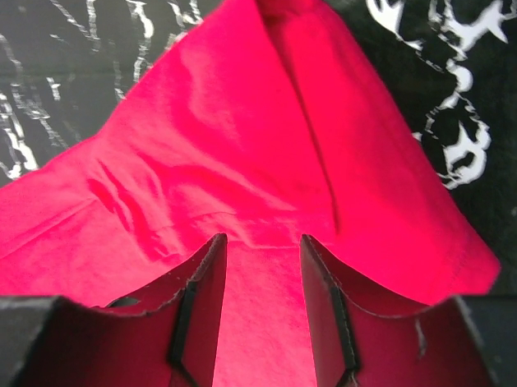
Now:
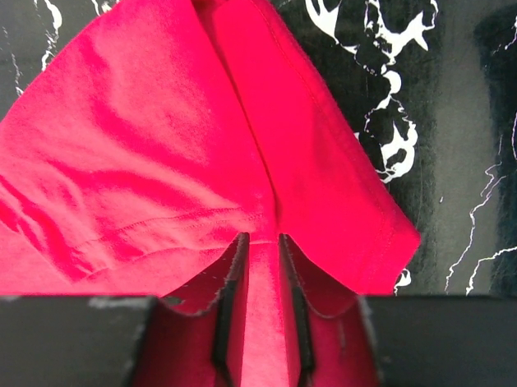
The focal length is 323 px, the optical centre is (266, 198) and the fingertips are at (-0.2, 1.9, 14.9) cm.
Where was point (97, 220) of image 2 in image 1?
[172, 209]
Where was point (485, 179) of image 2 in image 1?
out of view
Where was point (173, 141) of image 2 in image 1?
[239, 144]
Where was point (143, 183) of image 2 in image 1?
[212, 179]
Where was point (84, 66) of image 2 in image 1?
[171, 74]
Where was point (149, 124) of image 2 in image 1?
[220, 127]
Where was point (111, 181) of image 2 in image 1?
[185, 176]
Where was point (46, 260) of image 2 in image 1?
[131, 240]
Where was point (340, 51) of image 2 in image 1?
[402, 47]
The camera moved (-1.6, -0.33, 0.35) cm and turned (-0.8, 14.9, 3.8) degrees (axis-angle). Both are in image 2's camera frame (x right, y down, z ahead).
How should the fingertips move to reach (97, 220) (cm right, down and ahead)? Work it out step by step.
Same point in image 1: (172, 209)
Lens distortion: small
With the camera's turn undone = (172, 209) rotated by (0.8, -14.9, -3.8) degrees = (72, 215)
Shift in x = 72 - 97 = -25 px
Pixels from centre = 72 - 266 = -194 px
Depth = (focal length * move right - pixels from centre * move ahead) / shift = (323 * (-1.6) - (-194) * 0.35) / (-25) = (-516.8 - (-67.9)) / (-25) = -448.9 / (-25) = 18.0 cm
Right of the camera = (x - centre x) * depth / focal length = (97 - 266) * 18.0 / 323 = -9.4 cm
Down from the camera = (y - centre y) * depth / focal length = (220 - 198) * 18.0 / 323 = 1.2 cm
Offset = (right, down, depth) - fingertips = (-9.4, 1.2, 18.0) - (-0.2, 1.9, 14.9) = (-9.2, -0.7, 3.1) cm
Between the fingers? no
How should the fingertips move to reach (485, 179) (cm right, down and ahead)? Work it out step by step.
Same point in image 1: out of view, so can't triangulate
Estimated depth ~ 15.3 cm
Right of the camera = (x - centre x) * depth / focal length = (485 - 266) * 15.3 / 323 = 10.4 cm
Down from the camera = (y - centre y) * depth / focal length = (179 - 198) * 15.3 / 323 = -0.9 cm
Offset = (right, down, depth) - fingertips = (10.4, -0.9, 15.3) - (-0.2, 1.9, 14.9) = (10.6, -2.8, 0.4) cm
Between the fingers? no
